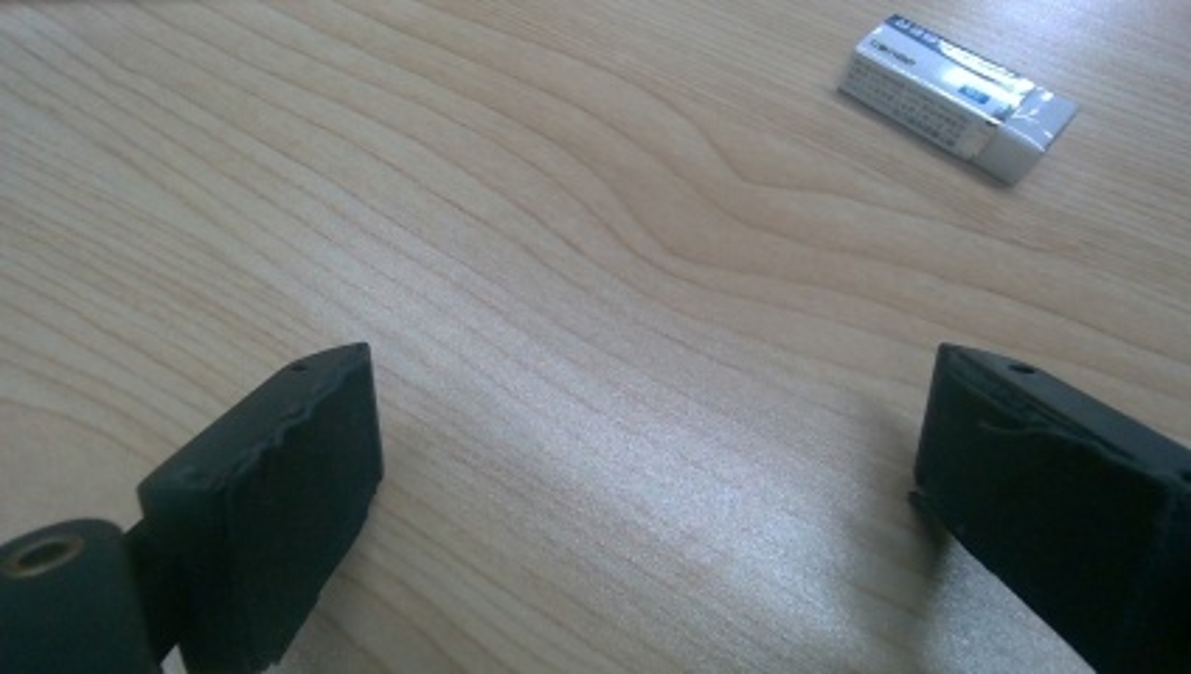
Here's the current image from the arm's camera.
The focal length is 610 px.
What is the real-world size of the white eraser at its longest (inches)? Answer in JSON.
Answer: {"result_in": 1.6}
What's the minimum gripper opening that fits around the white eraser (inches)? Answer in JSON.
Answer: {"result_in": 0.8}
